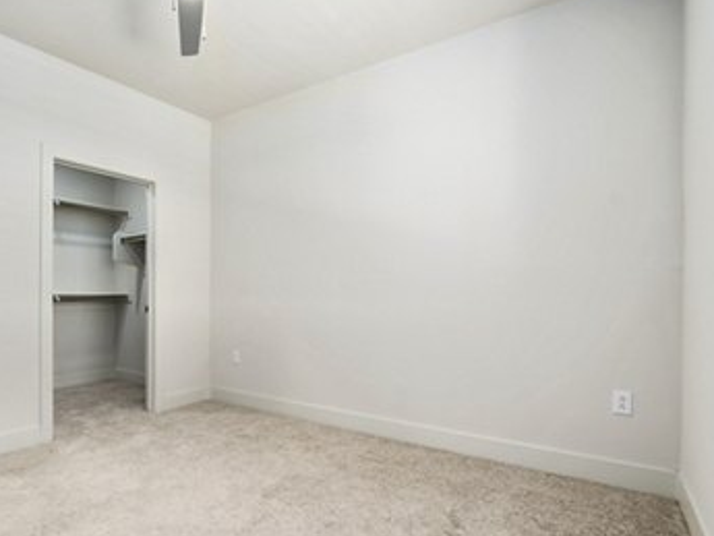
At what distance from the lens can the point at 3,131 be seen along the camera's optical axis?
265cm

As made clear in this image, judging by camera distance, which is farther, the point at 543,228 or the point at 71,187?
the point at 71,187

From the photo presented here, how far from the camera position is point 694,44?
7.67 feet

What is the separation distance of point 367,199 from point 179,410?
2.35 meters

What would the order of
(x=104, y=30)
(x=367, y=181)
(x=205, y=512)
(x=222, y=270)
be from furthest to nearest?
(x=222, y=270) → (x=367, y=181) → (x=104, y=30) → (x=205, y=512)

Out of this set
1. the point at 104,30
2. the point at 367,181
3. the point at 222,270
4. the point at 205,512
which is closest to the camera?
the point at 205,512

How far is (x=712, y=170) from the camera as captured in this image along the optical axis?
1.97m

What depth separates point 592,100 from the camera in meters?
2.77

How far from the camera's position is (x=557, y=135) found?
2843mm

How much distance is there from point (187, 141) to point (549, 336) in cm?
327

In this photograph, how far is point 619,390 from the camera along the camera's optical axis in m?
2.65

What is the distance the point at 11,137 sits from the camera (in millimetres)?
2692

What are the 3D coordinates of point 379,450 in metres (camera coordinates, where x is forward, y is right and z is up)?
(3.02, 0.11, -1.20)

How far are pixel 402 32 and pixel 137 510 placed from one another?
3.12 meters

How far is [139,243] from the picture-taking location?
475 cm

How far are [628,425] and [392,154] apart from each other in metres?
2.13

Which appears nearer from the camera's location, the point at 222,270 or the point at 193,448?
the point at 193,448

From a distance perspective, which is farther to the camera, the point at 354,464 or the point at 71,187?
the point at 71,187

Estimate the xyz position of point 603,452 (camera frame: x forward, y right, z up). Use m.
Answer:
(2.67, 1.27, -1.00)

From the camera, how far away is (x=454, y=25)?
9.90 feet

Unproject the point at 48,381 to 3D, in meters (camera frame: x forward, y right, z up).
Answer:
(2.81, -2.14, -0.79)

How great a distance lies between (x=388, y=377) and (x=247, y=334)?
4.51 feet

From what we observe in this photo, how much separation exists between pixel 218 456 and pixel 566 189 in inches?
102
